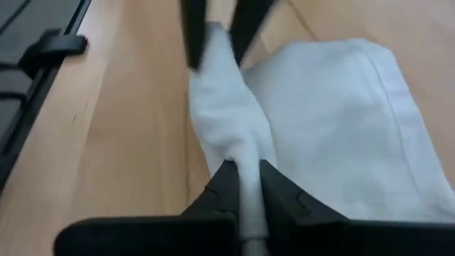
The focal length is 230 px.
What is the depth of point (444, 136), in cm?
13.0
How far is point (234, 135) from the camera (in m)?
0.105
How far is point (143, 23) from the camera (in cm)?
21.2
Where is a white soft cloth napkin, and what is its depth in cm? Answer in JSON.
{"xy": [315, 112], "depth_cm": 13.7}
